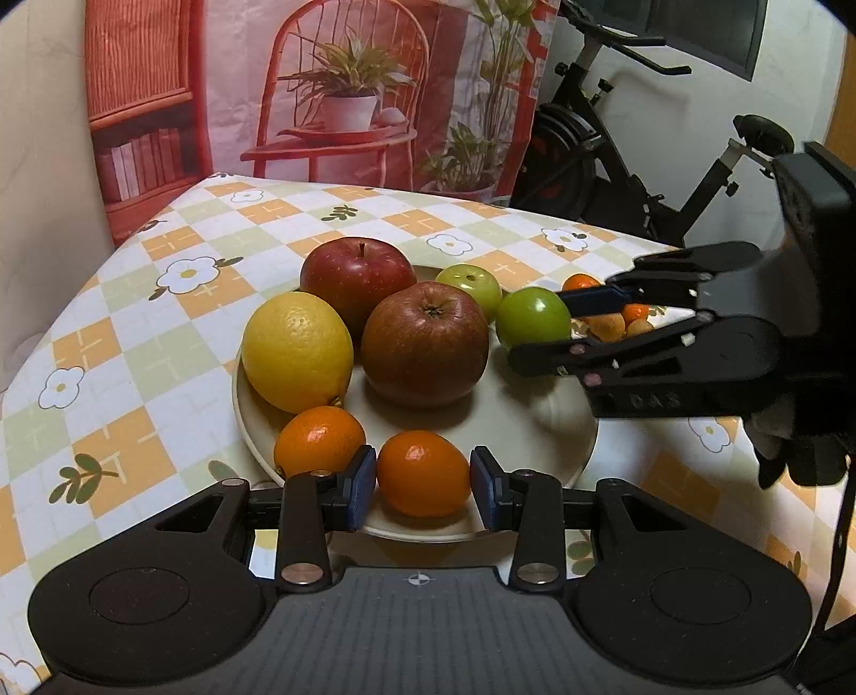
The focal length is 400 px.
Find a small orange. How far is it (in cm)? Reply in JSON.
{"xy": [423, 476], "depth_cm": 14.1}
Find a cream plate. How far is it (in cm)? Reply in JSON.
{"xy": [539, 423], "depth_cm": 21.7}
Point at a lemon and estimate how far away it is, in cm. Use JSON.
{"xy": [295, 348], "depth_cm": 17.1}
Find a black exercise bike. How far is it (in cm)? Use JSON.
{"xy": [560, 182], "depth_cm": 125.8}
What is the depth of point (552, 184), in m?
1.282
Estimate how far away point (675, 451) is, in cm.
22.0
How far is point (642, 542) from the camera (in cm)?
6.3
